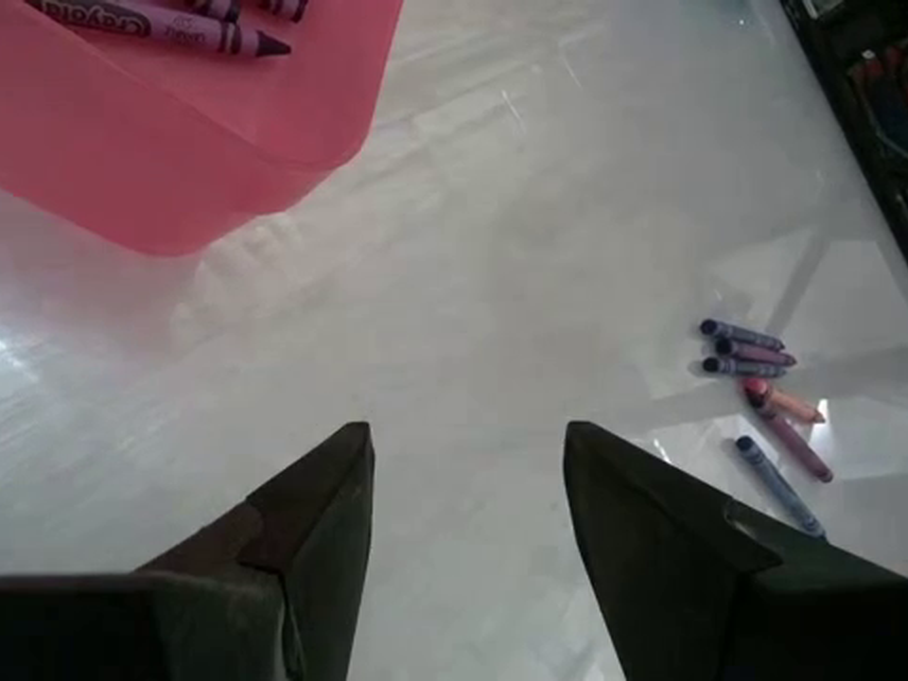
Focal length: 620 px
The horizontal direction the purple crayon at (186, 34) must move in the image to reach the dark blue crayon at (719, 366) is right.
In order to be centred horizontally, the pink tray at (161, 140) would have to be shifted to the right.
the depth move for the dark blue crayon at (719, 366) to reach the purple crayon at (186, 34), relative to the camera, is closer
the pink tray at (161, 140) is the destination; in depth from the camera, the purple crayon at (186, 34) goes closer
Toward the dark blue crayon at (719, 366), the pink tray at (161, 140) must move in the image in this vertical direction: down.
